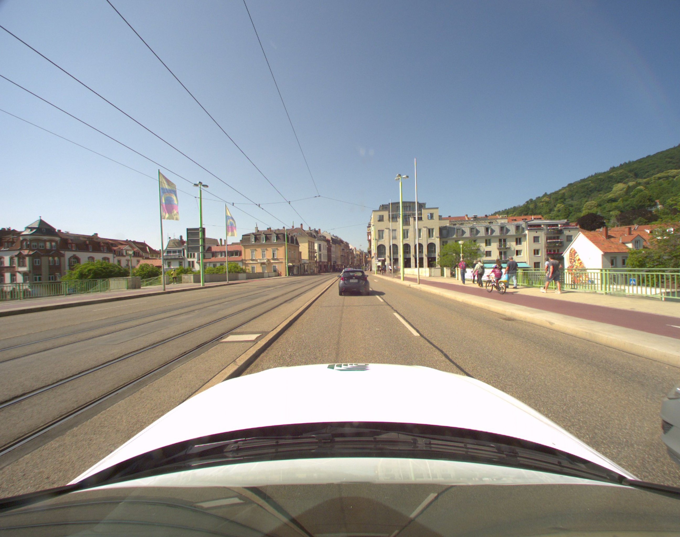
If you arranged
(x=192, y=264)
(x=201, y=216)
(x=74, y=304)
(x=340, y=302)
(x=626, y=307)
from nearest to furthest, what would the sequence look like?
(x=626, y=307)
(x=340, y=302)
(x=74, y=304)
(x=201, y=216)
(x=192, y=264)

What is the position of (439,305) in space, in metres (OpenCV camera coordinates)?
(3.84, 1.53, 10.30)

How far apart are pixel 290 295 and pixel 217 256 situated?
5920cm

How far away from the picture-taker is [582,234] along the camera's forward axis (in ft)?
148

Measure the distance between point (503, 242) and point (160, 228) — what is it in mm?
61800

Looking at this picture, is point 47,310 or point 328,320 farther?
point 47,310

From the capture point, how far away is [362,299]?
12.2 metres

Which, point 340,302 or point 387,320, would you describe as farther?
point 340,302

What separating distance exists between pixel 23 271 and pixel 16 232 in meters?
16.8

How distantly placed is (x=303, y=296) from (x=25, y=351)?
9.46 meters

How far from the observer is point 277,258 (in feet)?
203

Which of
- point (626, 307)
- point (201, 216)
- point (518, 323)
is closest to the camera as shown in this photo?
point (518, 323)

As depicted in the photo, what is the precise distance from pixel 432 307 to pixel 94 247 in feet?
335

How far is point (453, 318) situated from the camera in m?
7.50

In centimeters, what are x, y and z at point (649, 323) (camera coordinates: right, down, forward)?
(655, 120, 546)

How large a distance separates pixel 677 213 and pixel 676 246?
687 centimetres

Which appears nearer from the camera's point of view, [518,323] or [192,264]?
[518,323]

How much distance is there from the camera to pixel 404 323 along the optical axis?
695 cm

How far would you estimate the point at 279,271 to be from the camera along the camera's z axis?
2443 inches

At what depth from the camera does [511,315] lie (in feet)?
25.1

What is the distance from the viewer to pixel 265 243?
204ft

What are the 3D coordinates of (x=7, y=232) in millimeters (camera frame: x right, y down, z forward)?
(-88027, -9000, 66464)

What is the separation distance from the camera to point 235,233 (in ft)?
108
